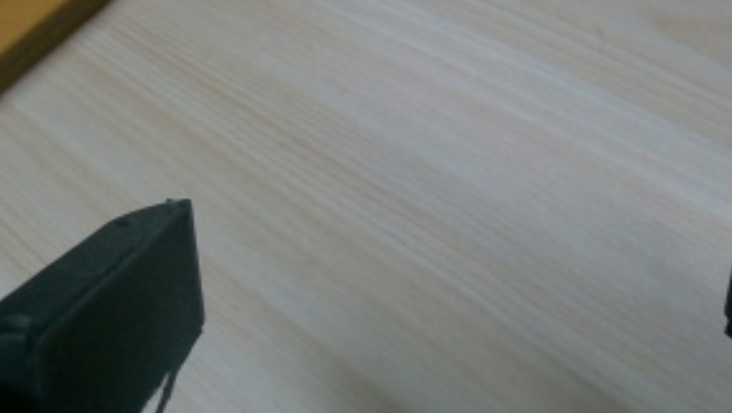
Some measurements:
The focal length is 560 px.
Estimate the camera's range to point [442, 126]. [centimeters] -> ~15.7 centimeters
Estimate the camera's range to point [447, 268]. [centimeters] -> ~13.9 centimeters
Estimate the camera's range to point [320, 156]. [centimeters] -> ~16.1 centimeters
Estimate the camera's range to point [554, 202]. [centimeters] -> ~14.1 centimeters
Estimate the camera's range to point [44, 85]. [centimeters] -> ~19.4 centimeters
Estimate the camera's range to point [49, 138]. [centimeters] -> ~18.3 centimeters
